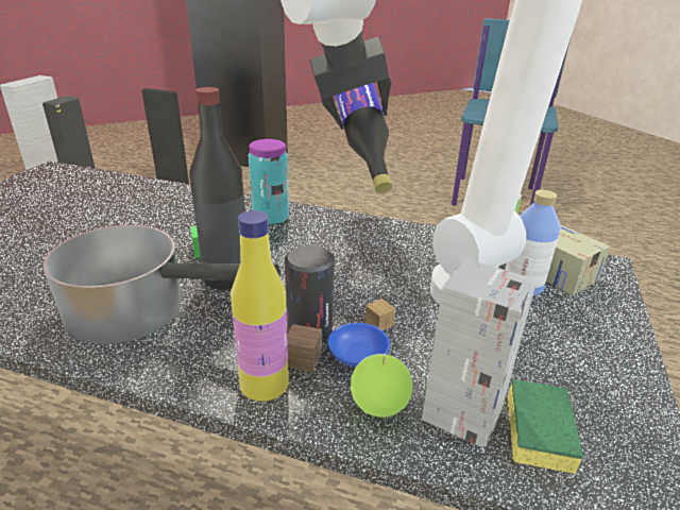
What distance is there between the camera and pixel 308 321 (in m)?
0.672

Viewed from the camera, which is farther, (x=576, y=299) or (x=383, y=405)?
(x=576, y=299)

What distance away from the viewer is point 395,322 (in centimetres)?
74.0

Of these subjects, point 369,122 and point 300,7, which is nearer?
point 300,7

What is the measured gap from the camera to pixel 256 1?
8.269 ft

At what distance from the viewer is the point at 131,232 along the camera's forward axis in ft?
2.559

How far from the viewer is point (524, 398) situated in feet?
1.895

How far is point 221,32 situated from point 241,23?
0.132 metres

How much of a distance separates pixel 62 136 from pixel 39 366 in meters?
1.175

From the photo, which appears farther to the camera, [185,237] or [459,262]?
[185,237]

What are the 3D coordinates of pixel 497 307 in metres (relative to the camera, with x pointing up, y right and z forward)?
(-0.049, 0.146, 0.467)

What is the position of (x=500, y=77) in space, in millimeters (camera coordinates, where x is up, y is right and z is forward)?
(213, 193, 603)

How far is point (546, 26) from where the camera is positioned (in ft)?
1.800

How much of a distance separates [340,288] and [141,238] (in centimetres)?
32.1

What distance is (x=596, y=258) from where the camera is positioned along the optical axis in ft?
2.641

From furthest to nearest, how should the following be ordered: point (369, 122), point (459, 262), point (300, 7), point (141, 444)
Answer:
point (141, 444) > point (369, 122) > point (459, 262) > point (300, 7)

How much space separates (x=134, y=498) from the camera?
3.852 feet

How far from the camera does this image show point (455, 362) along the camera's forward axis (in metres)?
0.522

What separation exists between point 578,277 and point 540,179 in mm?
1764

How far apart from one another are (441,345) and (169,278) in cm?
39.4

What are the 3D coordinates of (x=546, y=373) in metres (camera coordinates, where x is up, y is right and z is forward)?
(-0.155, 0.270, 0.657)

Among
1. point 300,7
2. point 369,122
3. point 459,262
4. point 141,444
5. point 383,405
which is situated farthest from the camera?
point 141,444

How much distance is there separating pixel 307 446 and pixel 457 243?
348 millimetres
